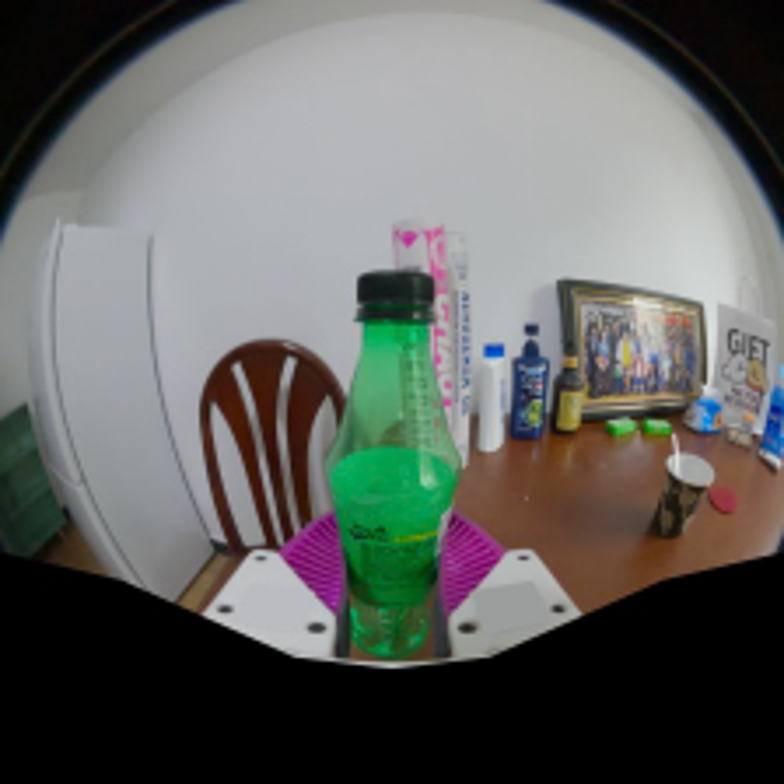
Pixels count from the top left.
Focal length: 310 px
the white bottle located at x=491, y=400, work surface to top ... 20.0 centimetres.
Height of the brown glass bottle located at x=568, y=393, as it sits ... 17.8 centimetres.
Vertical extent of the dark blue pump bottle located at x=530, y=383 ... 17.7 centimetres.
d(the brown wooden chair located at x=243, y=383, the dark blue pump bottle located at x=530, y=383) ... 69.6 centimetres.
